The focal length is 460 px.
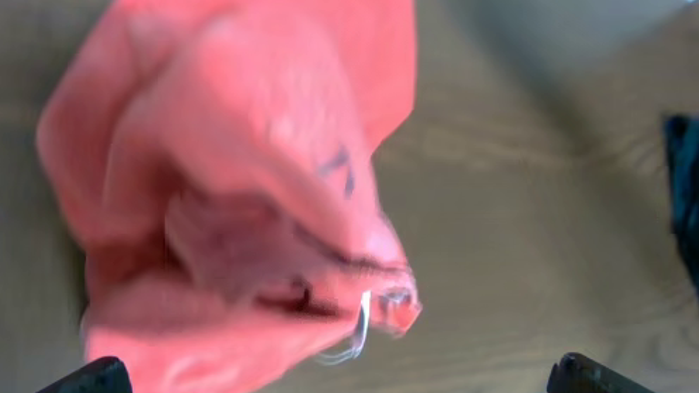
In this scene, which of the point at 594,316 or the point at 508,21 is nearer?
the point at 594,316

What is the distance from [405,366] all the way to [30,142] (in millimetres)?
260

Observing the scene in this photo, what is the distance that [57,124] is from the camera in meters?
0.23

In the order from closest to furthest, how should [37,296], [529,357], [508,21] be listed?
[37,296] → [529,357] → [508,21]

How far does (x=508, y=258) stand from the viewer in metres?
0.39

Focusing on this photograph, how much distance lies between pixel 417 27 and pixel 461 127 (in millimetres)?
100

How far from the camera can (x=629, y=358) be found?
43.9cm

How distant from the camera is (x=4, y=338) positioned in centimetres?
20.3

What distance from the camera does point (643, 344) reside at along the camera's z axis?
1.501 feet

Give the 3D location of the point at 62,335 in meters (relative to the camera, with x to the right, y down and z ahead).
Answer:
(-0.139, 0.068, 0.215)

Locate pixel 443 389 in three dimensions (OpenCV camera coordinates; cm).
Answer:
(6.6, 13.6, 31.7)

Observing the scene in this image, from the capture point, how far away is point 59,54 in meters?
0.26

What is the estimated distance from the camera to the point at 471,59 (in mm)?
451

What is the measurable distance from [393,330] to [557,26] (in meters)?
0.45

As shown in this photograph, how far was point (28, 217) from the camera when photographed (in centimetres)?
22.3

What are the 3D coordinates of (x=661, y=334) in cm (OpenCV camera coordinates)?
(33.0, 14.6, 47.9)

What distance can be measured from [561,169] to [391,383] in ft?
0.98

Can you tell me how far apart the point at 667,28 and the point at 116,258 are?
0.87m

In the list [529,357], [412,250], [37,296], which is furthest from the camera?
[529,357]

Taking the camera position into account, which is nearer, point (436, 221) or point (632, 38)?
point (436, 221)

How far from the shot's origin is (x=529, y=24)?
528 mm

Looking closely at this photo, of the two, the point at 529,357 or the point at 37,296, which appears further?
the point at 529,357

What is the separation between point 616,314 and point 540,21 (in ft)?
1.10
